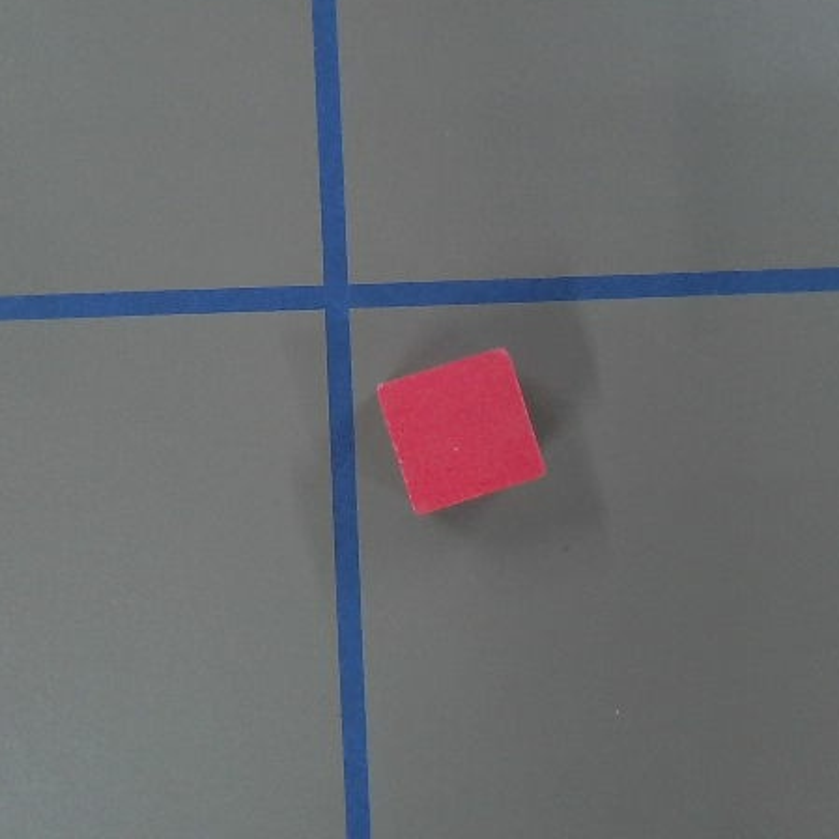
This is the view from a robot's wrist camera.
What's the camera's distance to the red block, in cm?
31
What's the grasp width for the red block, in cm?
5
